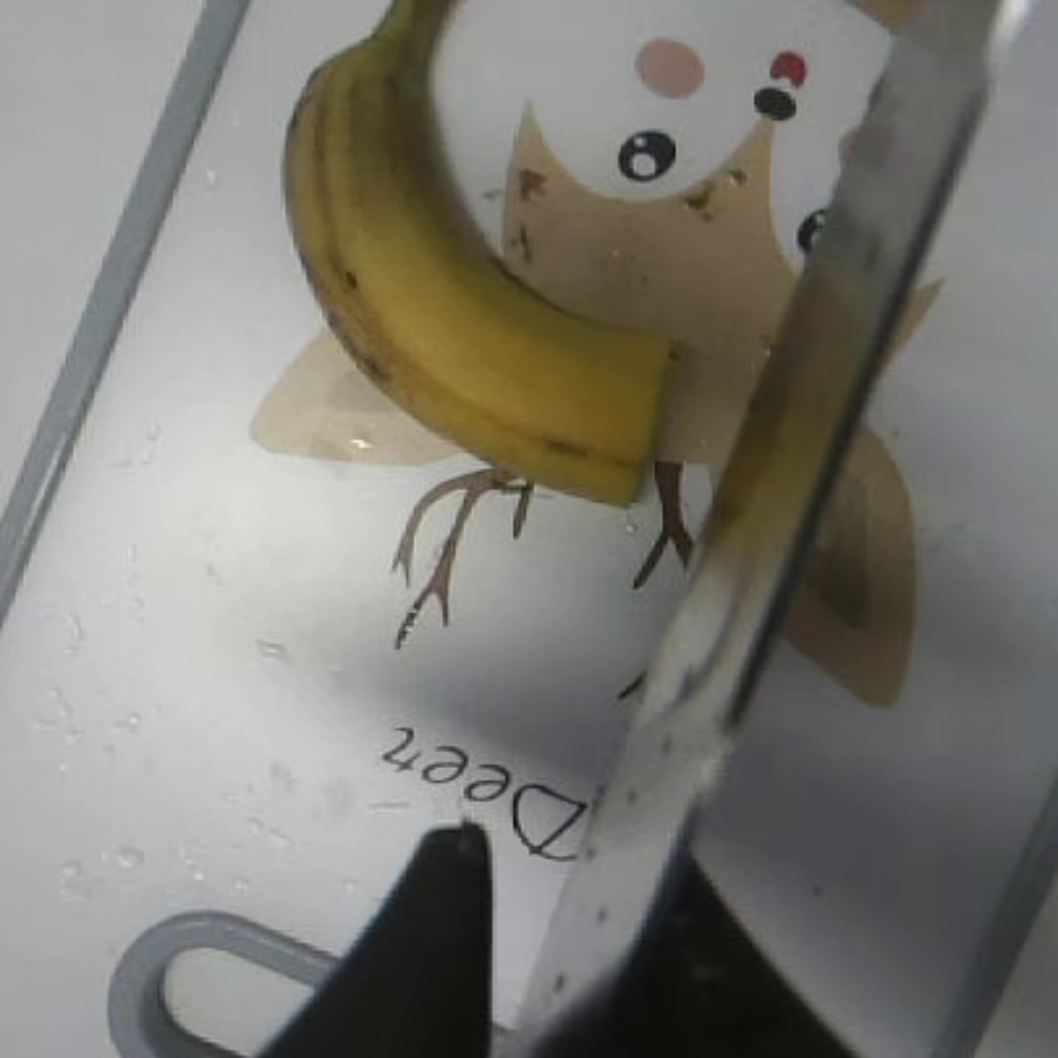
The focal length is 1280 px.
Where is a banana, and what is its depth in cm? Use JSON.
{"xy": [540, 391], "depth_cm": 22.8}
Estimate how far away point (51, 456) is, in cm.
26.0
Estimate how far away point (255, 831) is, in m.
0.266
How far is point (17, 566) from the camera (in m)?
0.262
